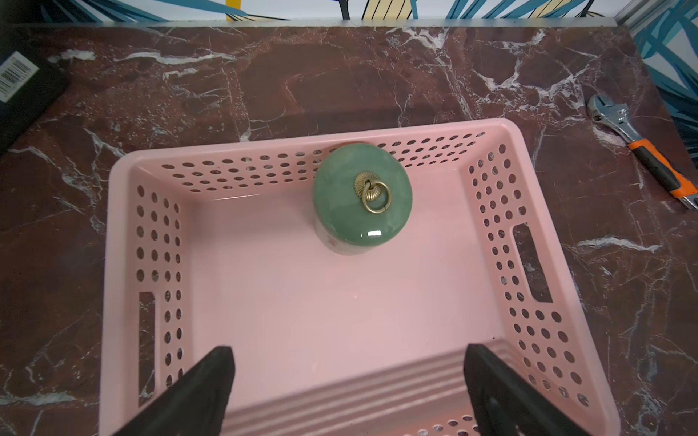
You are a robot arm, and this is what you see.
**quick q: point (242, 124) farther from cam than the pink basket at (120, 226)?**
yes

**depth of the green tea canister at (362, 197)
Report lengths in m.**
0.178 meters

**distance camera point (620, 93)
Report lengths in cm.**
38.4 centimeters

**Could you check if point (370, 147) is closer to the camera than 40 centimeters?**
yes

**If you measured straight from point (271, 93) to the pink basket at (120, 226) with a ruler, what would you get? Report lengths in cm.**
20.7 centimeters

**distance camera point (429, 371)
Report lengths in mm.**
248 millimeters

